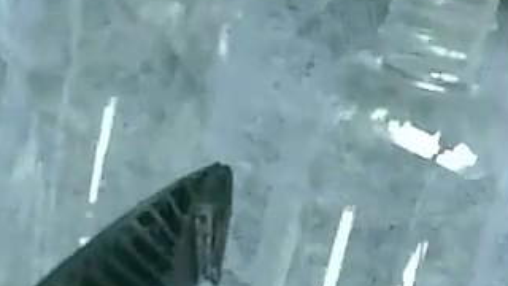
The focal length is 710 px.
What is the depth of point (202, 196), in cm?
11.5
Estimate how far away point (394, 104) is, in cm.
14.6
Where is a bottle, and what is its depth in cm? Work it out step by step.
Pixel: (373, 255)
Endpoints: (285, 193), (489, 244)
Size in the image = √((489 - 285)² + (244 - 193)²) = 210 px
Real size ≈ 4.4 cm
Distance = focal length × real size / size in the image = 710 × 4.4 / 210 = 14.9 cm
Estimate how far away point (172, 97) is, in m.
0.147
